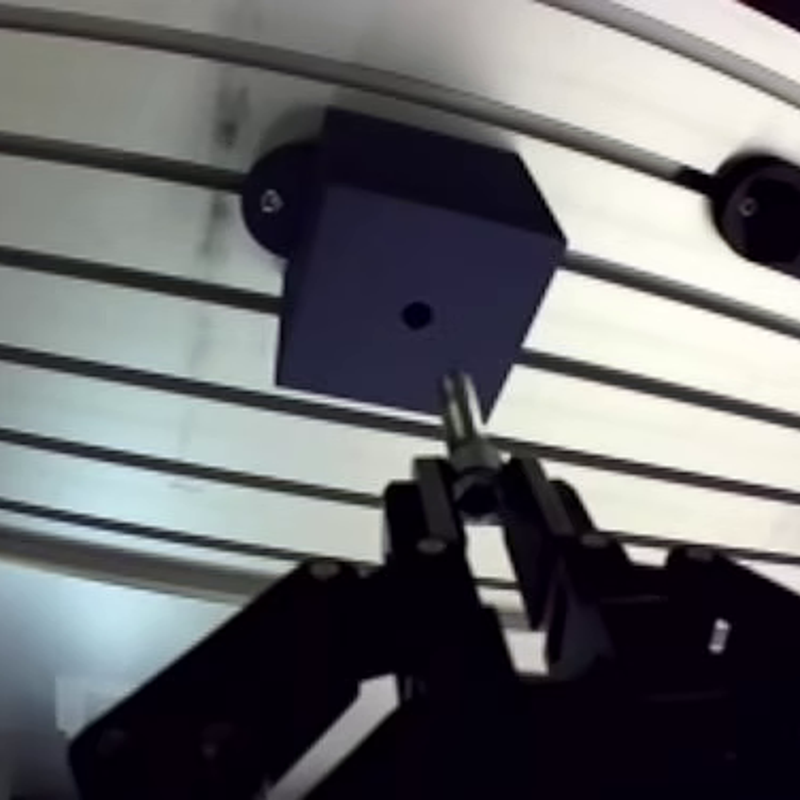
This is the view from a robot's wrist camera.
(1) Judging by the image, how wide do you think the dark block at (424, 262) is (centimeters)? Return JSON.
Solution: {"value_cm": 7.5}
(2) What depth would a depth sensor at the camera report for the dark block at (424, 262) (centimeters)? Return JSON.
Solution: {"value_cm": 23.8}
